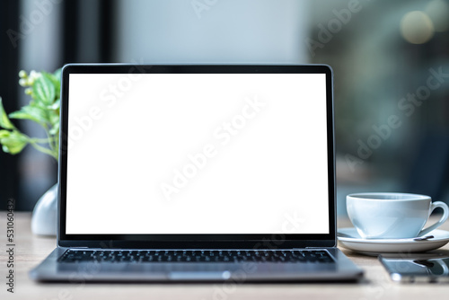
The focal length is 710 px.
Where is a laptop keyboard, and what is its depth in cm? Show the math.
Location: (194, 255)
Edges: (62, 255), (331, 258)
Size in pixels = √((331 − 62)² + (258 − 255)²) = 269 px
Real size ≈ 28.0 cm
Depth = focal length × real size / size in pixels = 710 × 28.0 / 269 = 73.9 cm
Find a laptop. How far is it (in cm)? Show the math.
Location: (197, 174)
Edges: (59, 174), (334, 174)
Size in pixels = 334 − 59 = 275 px
Real size ≈ 30.8 cm
Depth = focal length × real size / size in pixels = 710 × 30.8 / 275 = 79.5 cm
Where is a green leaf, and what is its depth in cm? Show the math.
Location: (30, 114)
Edges: (10, 113), (46, 116)
Size in pixels = √((46 − 10)² + (116 − 113)²) = 36 px
Real size ≈ 4.7 cm
Depth = focal length × real size / size in pixels = 710 × 4.7 / 36 = 92.7 cm
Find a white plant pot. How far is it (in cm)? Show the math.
Location: (46, 214)
Edges: (40, 234), (55, 184)
Size in pixels = √((55 − 40)² + (234 − 184)²) = 52 px
Real size ≈ 6.9 cm
Depth = focal length × real size / size in pixels = 710 × 6.9 / 52 = 94.2 cm
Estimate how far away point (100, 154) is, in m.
0.800
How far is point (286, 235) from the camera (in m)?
0.780
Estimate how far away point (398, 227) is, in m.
0.803
